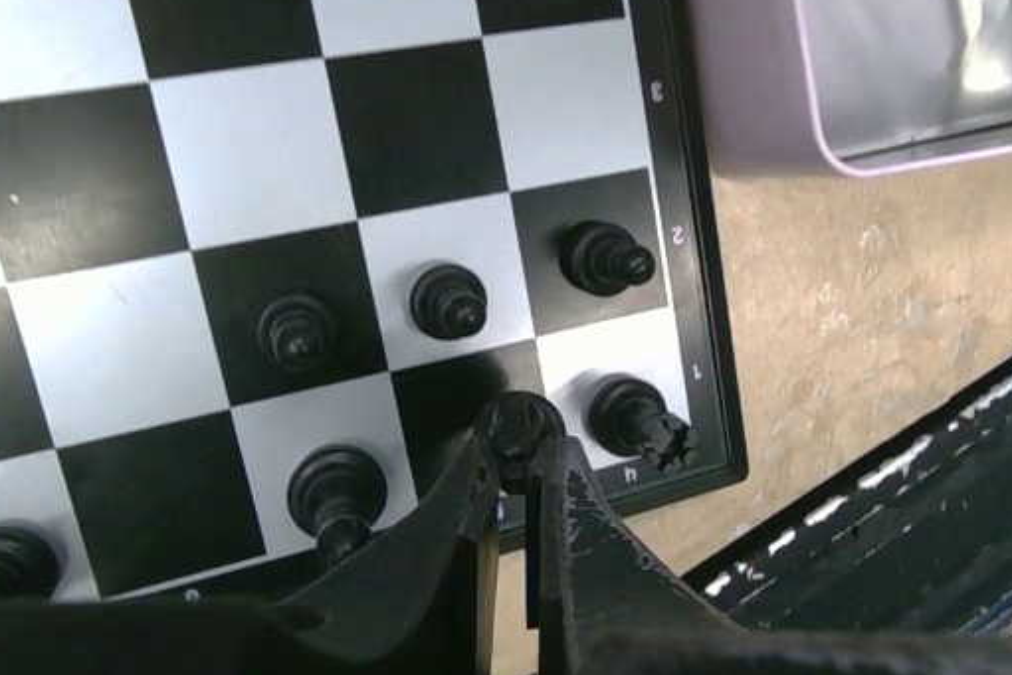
will need to grip the black pawn at (448,293), how wide is it
A) 0.033 metres
B) 0.015 metres

B

Please estimate how far the black pawn at (448,293) lies from the board at (169,76).
A) 0.065 metres
B) 0.129 metres

A

From where this photo was taken, how far away is the black pawn at (448,293)?
A) 0.473 metres
B) 0.282 metres
C) 0.100 metres
D) 0.168 metres

D

How far from the camera would you say the board is?
A) 0.284 metres
B) 0.156 metres

B

